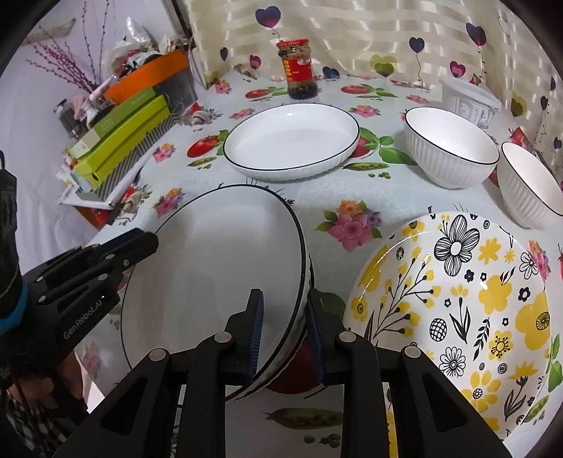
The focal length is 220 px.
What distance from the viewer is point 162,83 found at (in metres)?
0.431

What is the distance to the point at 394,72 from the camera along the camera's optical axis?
36.8cm

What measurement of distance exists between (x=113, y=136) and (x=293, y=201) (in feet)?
1.500

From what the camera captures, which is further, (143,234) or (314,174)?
(314,174)

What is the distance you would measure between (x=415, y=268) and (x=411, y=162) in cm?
15.9

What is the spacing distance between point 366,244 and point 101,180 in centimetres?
52.4

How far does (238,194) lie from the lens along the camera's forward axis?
17.1cm

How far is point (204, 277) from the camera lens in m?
0.175

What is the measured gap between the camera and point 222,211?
0.180 m

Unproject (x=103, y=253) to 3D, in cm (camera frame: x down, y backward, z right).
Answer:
(1.1, -12.5, -13.6)

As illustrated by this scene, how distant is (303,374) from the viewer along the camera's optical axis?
0.133 metres

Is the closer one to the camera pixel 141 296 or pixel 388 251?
pixel 388 251

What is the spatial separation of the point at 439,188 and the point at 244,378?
253 mm

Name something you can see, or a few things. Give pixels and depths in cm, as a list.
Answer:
- counter (310, 207): 21.4 cm
- tilted white plate (212, 267): 17.5 cm
- floral plate (453, 310): 11.9 cm

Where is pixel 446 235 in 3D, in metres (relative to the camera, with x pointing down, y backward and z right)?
(-0.003, -0.124, 0.120)

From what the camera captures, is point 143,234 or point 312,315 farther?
point 143,234

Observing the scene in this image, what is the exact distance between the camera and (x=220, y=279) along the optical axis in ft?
0.553

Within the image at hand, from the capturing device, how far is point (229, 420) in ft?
0.392
